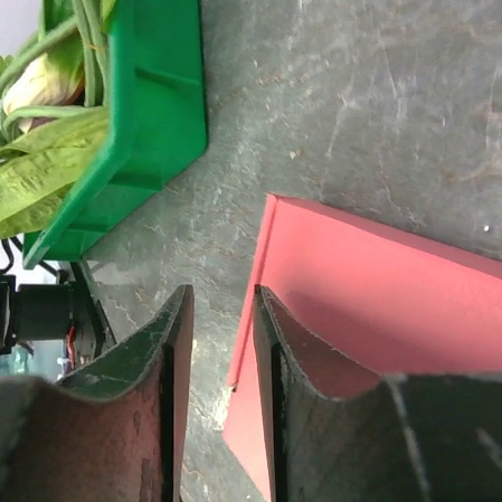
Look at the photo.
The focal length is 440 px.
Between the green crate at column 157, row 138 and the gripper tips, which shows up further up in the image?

the green crate at column 157, row 138

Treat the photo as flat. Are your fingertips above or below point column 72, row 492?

above

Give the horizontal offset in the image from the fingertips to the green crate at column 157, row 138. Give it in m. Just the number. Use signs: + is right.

-0.035

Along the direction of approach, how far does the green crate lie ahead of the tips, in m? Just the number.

0.117

